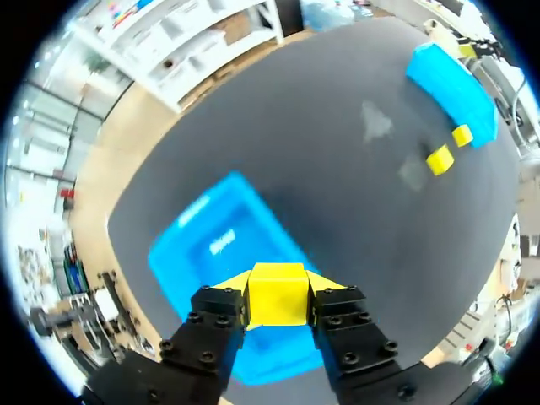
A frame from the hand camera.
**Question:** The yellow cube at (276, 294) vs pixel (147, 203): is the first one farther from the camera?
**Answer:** nope

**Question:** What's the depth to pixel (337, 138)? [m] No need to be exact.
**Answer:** about 0.23 m

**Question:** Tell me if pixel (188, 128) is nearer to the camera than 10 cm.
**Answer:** nope

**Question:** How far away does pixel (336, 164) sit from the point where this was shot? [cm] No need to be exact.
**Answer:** about 22 cm

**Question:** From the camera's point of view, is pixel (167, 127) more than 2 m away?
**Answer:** nope

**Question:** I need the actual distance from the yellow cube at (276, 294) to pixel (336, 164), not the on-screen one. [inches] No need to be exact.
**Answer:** about 7 in

